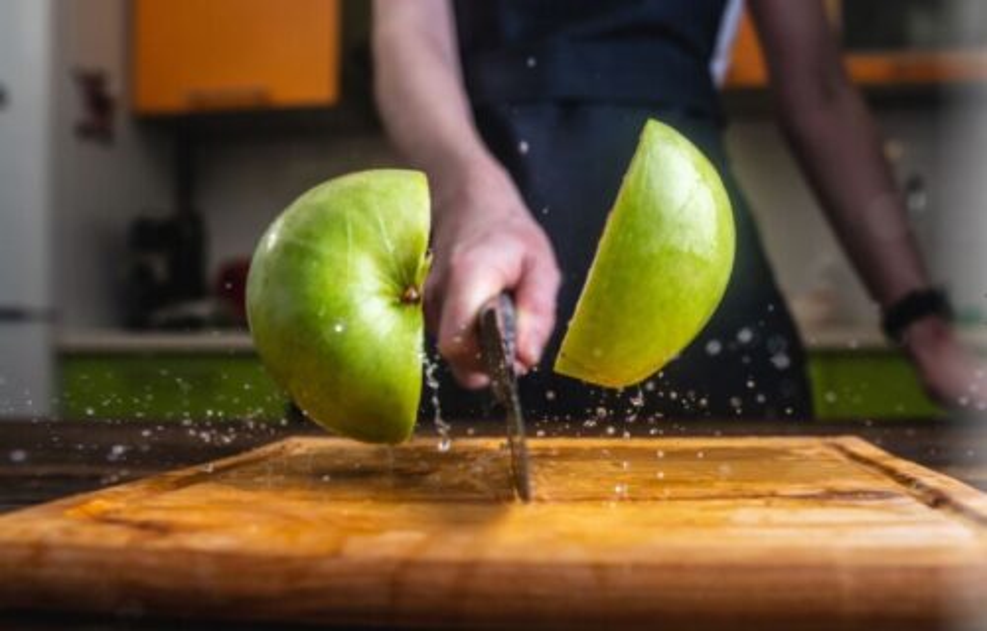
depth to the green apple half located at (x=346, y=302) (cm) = 63.4
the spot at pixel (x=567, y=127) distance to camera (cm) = 91.2
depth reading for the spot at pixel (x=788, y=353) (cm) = 91.2
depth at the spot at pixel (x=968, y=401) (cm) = 85.8
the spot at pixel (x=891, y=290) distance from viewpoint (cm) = 91.6
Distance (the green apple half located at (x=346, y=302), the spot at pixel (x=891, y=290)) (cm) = 36.3
